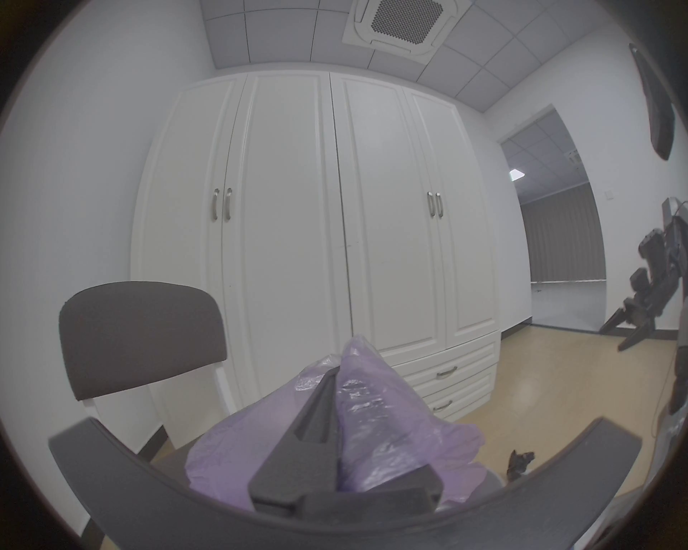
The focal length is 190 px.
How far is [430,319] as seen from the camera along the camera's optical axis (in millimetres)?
673

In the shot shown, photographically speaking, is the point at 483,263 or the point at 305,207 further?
the point at 483,263

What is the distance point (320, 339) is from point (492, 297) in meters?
0.84

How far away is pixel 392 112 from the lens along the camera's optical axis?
26.71 inches

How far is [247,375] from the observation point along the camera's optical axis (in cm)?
51.8

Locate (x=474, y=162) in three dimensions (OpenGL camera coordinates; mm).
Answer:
(715, 619, -780)

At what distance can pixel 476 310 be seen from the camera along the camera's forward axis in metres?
0.73

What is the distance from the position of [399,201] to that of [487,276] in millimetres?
567

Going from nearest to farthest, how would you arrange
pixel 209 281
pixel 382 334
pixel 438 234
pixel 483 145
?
pixel 209 281 < pixel 382 334 < pixel 438 234 < pixel 483 145

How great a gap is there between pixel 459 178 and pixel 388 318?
75.0 cm

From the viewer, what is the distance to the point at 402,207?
66.1 centimetres

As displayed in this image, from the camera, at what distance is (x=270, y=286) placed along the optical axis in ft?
1.80

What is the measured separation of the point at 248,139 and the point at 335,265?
574 mm

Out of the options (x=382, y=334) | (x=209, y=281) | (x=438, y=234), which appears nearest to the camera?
(x=209, y=281)

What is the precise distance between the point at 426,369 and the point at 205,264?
0.89 m

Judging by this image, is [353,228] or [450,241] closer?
[353,228]

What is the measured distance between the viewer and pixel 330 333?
58.5 cm

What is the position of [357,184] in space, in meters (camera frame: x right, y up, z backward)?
(0.048, 0.329, -0.623)

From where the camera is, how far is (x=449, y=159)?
73.7cm

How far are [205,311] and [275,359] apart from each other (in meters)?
0.27

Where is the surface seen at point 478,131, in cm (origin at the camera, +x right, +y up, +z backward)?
(168.1, 180.6, -161.8)

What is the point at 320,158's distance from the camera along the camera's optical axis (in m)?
0.60
